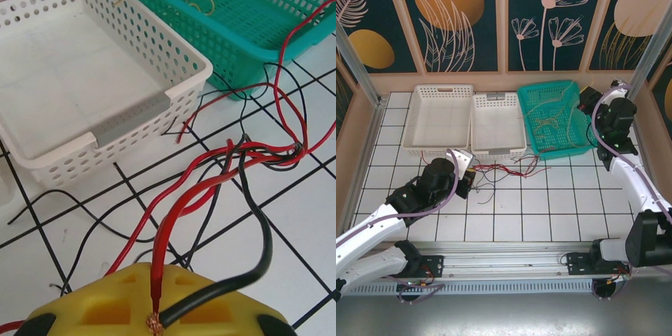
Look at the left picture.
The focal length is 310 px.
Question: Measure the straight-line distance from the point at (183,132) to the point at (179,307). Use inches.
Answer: Just about 12.3 inches.

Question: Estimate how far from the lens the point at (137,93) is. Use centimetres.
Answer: The depth is 39.6 centimetres.

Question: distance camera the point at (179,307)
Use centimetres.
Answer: About 6.6 centimetres.

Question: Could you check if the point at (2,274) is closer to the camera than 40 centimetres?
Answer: Yep

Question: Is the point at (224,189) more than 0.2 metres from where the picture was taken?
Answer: Yep

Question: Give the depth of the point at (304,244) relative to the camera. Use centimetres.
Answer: Roughly 31.4 centimetres from the viewpoint.

